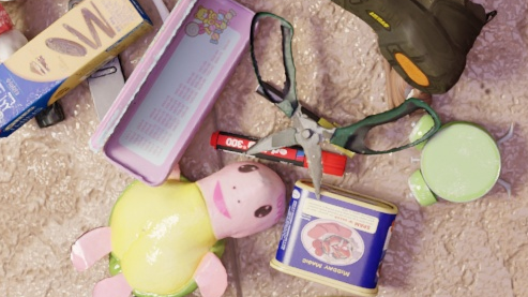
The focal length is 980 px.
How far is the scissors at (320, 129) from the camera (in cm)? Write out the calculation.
Opposite edges: (251, 18), (439, 128)
True span across the line of sight ≈ 21.9 cm
Span in pixels = sqrt((439 - 251)^2 + (128 - 18)^2) = 218 px
Distance = focal length * true span / span in pixels = 980 * 21.9 / 218 = 98.4 cm
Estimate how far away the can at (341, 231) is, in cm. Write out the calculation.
Opposite edges: (283, 223), (385, 252)
True span across the line of sight ≈ 11.0 cm
Span in pixels = sqrt((385 - 283)^2 + (252 - 223)^2) = 106 px
Distance = focal length * true span / span in pixels = 980 * 11.0 / 106 = 101.7 cm
